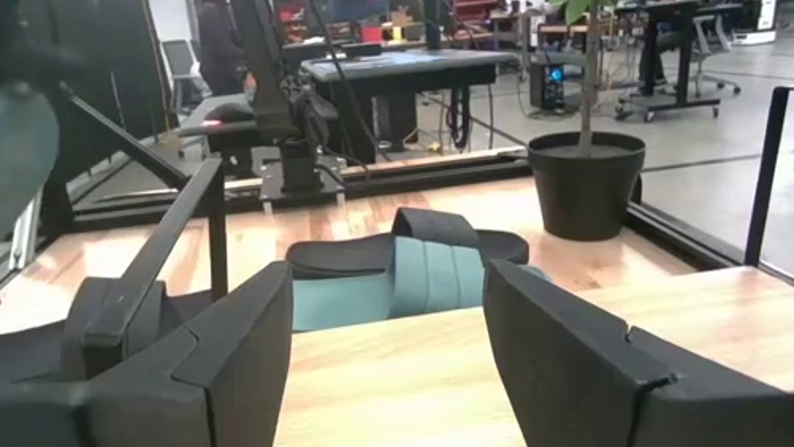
Depth of the black slide at pixel column 347, row 259 from the viewer? (Unit: inches)
approx. 20.0 inches
